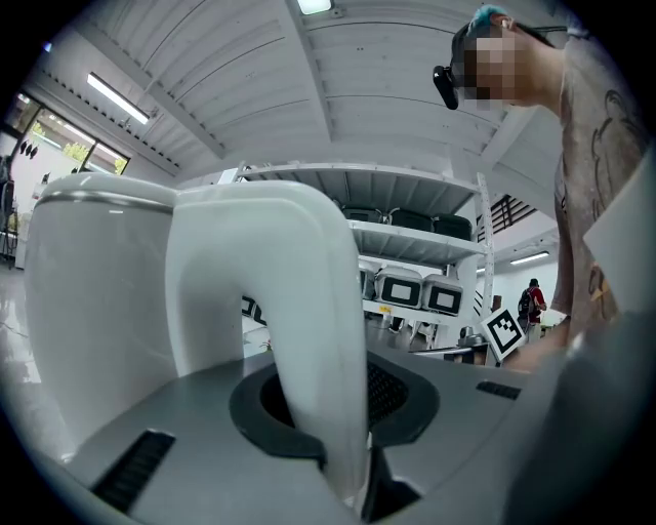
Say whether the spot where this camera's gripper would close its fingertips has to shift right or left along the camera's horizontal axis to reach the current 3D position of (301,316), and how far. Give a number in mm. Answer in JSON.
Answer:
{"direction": "left", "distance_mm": 18}

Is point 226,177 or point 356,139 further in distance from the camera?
point 226,177

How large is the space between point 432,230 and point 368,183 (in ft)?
1.858

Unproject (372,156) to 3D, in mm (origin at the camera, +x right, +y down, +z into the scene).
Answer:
(522, -1272, 1596)

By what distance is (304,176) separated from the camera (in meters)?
1.153

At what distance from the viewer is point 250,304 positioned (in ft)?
3.867

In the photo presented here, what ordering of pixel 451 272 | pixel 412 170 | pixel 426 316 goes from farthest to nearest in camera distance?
pixel 451 272
pixel 412 170
pixel 426 316

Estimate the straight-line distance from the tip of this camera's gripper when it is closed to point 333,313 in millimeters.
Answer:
64

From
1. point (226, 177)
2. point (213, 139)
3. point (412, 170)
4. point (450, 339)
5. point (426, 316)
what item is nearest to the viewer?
point (426, 316)

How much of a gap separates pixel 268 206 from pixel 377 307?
78.6 cm

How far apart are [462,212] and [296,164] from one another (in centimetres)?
139.5

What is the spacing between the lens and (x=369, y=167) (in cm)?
90.6

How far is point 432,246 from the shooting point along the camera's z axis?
2.775ft

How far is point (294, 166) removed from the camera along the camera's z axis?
3.433ft

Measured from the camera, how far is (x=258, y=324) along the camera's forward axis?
3.496 feet

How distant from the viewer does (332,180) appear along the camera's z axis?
44.98 inches

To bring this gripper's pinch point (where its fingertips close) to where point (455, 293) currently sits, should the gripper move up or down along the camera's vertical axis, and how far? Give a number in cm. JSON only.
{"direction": "down", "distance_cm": 15.3}

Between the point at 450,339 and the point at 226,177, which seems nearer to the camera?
the point at 450,339

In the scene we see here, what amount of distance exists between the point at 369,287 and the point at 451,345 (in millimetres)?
880

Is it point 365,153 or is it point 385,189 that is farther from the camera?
point 365,153

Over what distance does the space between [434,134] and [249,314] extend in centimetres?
263.7

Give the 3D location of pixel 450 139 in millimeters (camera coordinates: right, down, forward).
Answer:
(1399, -1416, 1216)

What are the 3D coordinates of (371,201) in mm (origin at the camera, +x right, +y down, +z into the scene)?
(384, -552, 1309)

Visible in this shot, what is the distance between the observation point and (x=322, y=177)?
1.129 metres

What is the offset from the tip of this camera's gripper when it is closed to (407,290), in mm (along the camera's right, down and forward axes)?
(481, 120, 784)

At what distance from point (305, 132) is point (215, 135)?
1.581m

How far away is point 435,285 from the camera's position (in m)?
0.896
